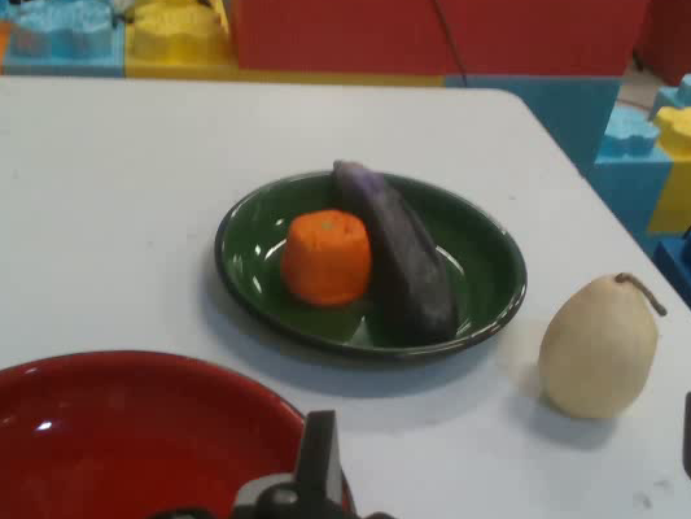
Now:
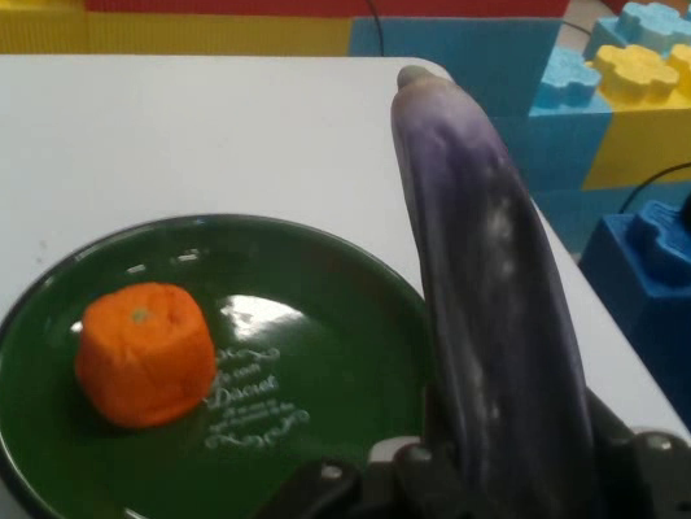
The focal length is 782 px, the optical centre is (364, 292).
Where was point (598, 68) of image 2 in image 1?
[657, 124]
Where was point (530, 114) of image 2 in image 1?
[597, 162]
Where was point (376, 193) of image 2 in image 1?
[465, 174]
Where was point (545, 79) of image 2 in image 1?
[608, 132]
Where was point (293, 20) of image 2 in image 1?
[397, 77]
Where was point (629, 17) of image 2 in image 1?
[687, 86]
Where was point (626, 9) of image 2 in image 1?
[685, 80]
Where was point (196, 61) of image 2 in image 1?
[331, 90]
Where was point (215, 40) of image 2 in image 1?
hidden
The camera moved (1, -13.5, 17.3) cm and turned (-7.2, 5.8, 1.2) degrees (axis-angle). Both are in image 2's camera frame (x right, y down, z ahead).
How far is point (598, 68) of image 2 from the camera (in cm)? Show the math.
Same point in image 1: (657, 124)
Lens distortion: small
With the camera's turn undone = (657, 124) rotated by (7.2, -5.8, -1.2) degrees = (574, 20)
Shift in y = 20 - 68 = -48 px
Pixels from centre = 20 - 292 = -272 px
Depth = (focal length × move down - pixels from centre × move ahead) / shift = (782 × (-13.5) - (-272) × 17.3) / (-48) = (-10557 - (-4705.6)) / (-48) = -5851.4 / (-48) = 121.9 cm
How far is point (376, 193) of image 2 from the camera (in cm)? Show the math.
Same point in image 1: (465, 174)
Lens distortion: small
With the camera's turn undone = (465, 174) rotated by (7.2, -5.8, -1.2) degrees = (383, 71)
Shift in y = 71 - 193 = -122 px
Pixels from centre = 71 - 292 = -221 px
Depth = (focal length × move down - pixels from centre × move ahead) / shift = (782 × (-13.5) - (-221) × 17.3) / (-122) = (-10557 - (-3823.3)) / (-122) = -6733.7 / (-122) = 55.2 cm
